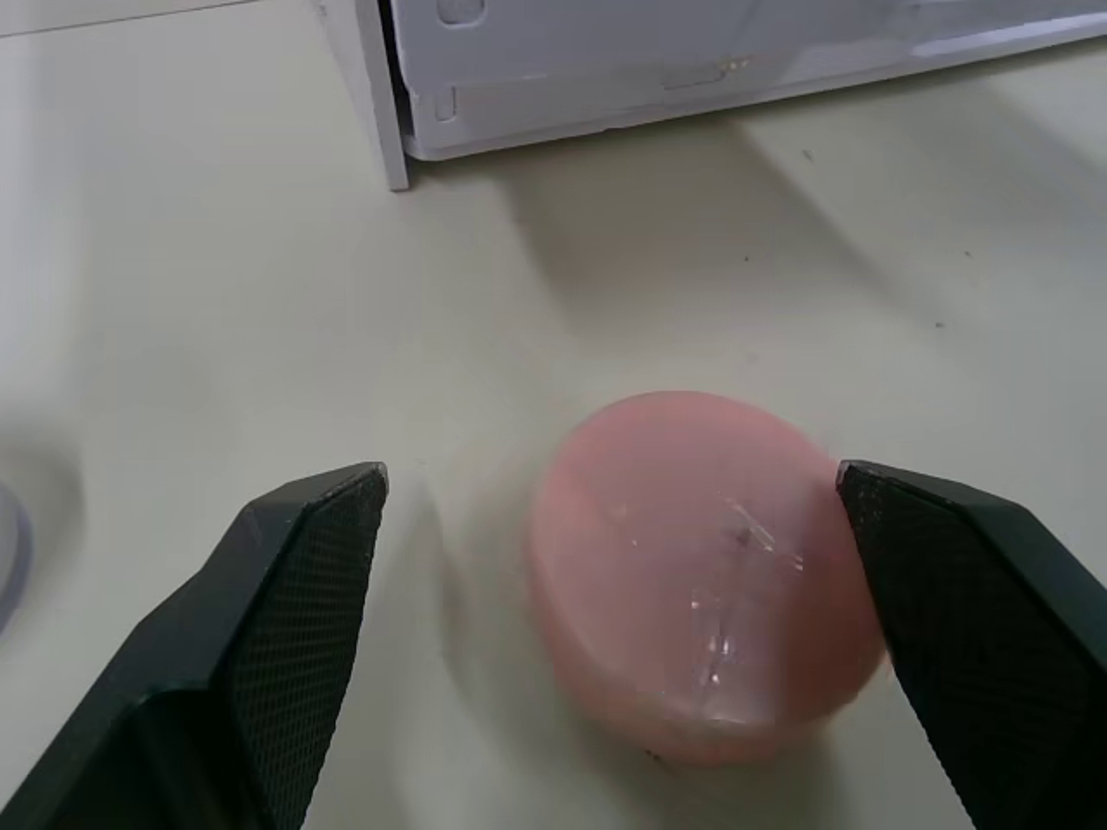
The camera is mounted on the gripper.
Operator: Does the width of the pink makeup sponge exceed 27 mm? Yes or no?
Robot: Yes.
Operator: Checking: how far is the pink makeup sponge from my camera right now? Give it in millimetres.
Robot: 85
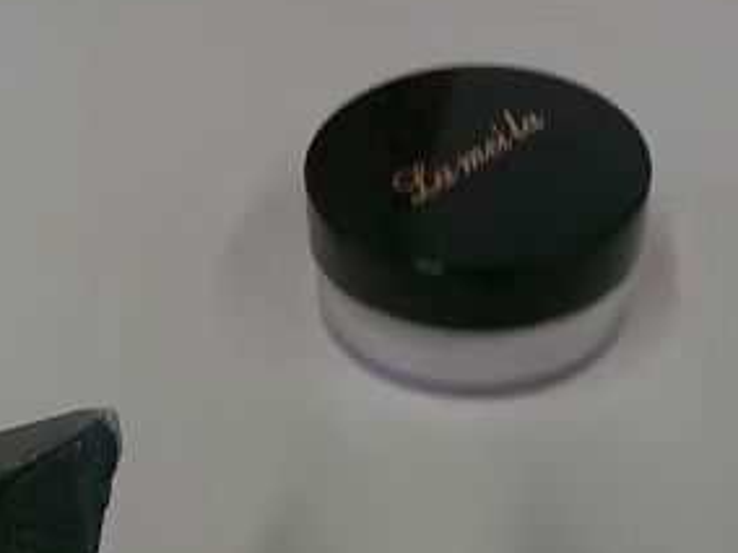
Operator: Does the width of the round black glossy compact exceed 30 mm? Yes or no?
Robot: Yes.
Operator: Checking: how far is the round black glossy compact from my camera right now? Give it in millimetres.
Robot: 152
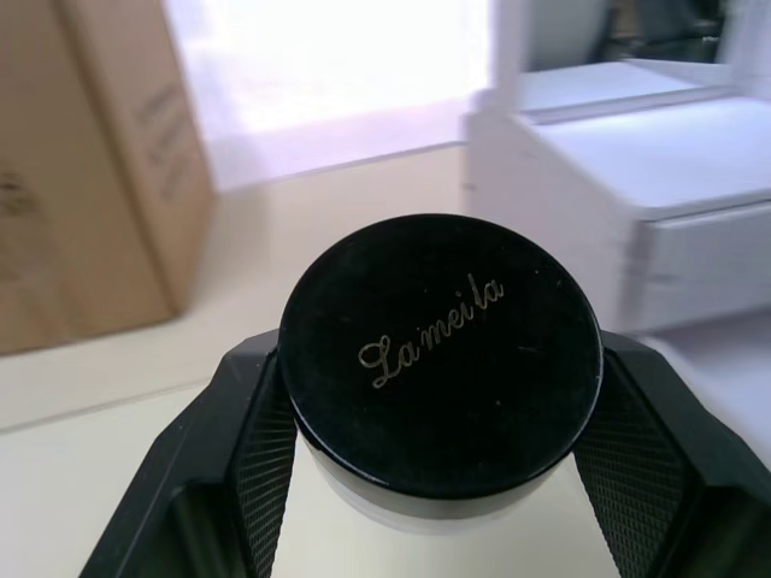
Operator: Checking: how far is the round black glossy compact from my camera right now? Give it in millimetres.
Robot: 71
